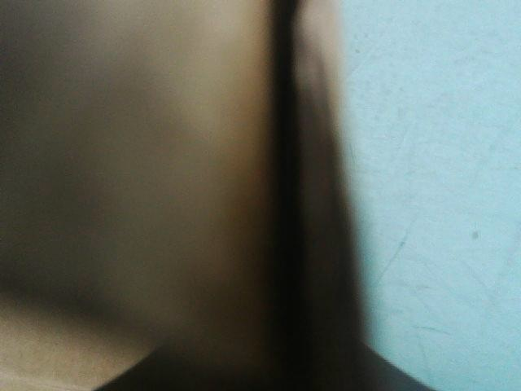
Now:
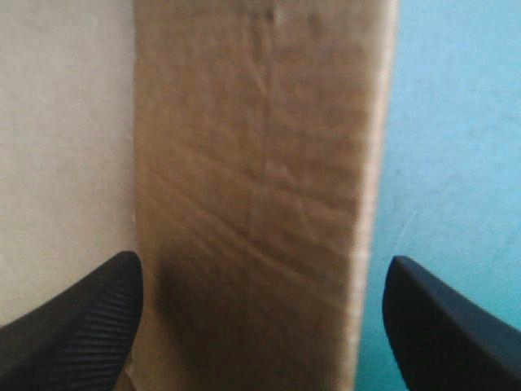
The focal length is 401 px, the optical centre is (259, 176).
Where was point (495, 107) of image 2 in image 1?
[471, 43]
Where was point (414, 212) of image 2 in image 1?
[414, 119]
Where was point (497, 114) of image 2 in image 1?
[473, 48]
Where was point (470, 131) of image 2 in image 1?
[454, 60]
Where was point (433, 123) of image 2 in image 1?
[425, 52]
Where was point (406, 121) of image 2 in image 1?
[406, 50]
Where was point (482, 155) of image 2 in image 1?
[464, 78]
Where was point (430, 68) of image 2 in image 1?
[421, 14]
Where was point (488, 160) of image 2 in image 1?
[468, 82]
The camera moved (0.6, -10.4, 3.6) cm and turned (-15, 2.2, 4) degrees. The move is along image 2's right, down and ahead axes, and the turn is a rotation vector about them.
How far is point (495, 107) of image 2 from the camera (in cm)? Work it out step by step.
Same point in image 1: (471, 43)
Lens distortion: small
Corrected for the turn = (471, 43) rotated by (15, -2.2, -4) degrees = (465, -100)
Parallax in y = -100 - 107 = -207 px
Pixels from centre = -100 - 176 = -276 px
Depth = (focal length * move down - pixels from centre * move ahead) / parallax = (401 * (-10.4) - (-276) * 3.6) / (-207) = (-4170.4 - (-993.6)) / (-207) = -3176.8 / (-207) = 15.3 cm
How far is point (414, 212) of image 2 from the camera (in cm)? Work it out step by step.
Same point in image 1: (414, 119)
Lens distortion: small
Corrected for the turn = (414, 119) rotated by (15, -2.2, -4) degrees = (400, -4)
Parallax in y = -4 - 212 = -216 px
Pixels from centre = -4 - 176 = -180 px
Depth = (focal length * move down - pixels from centre * move ahead) / parallax = (401 * (-10.4) - (-180) * 3.6) / (-216) = (-4170.4 - (-648)) / (-216) = -3522.4 / (-216) = 16.3 cm
